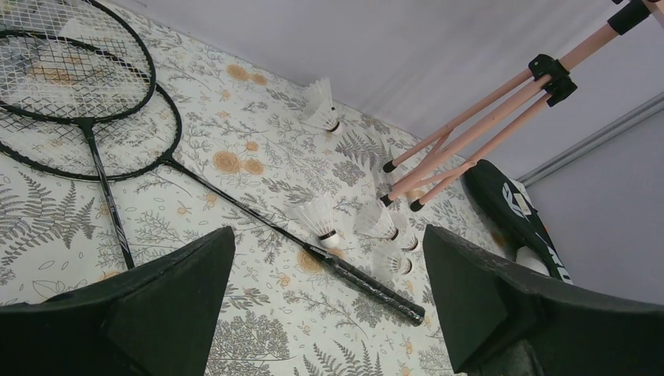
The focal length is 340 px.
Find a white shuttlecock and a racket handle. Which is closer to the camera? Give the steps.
White shuttlecock: at (312, 211), depth ≈ 46.4 cm
Racket handle: at (86, 127), depth ≈ 38.8 cm
Depths: 38.8 < 46.4
Closer to the camera: racket handle
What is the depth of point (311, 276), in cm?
45.7
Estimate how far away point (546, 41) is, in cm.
64.6
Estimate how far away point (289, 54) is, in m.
0.63
